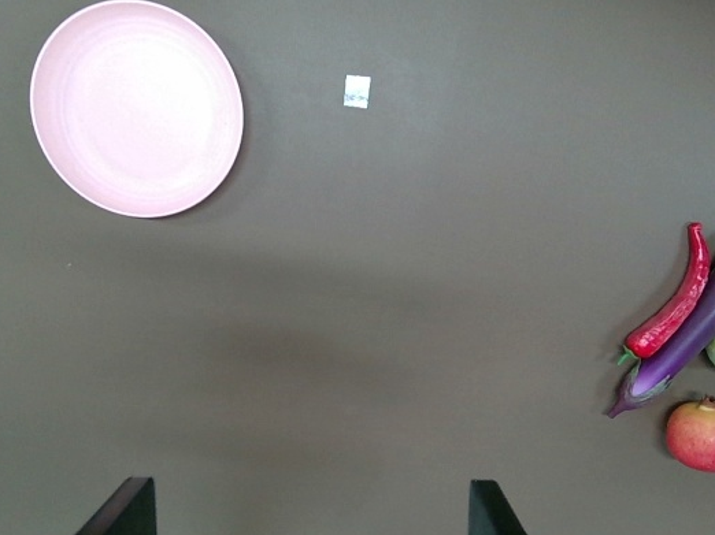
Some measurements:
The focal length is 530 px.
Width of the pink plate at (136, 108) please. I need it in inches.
7.9 in.
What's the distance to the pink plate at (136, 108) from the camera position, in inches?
20.6 in.
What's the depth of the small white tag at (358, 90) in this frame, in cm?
53.2 cm.
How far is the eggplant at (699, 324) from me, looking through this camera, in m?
0.569 m.
